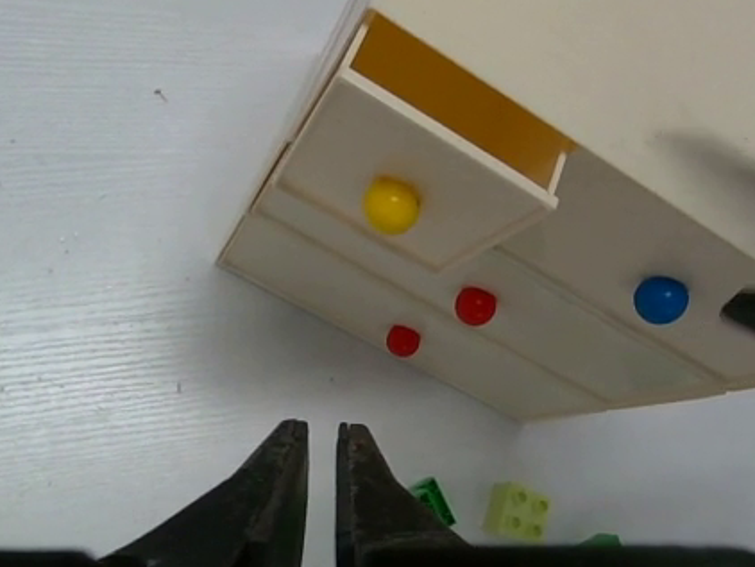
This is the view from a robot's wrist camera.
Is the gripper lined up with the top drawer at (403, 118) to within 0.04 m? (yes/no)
yes
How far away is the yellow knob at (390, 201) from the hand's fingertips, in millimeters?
around 104 mm
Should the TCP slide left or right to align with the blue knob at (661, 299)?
right
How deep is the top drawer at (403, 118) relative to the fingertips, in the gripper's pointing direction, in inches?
around 3.8 in
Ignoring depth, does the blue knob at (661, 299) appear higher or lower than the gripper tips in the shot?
higher
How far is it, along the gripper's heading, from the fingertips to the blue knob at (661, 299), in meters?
around 0.102 m
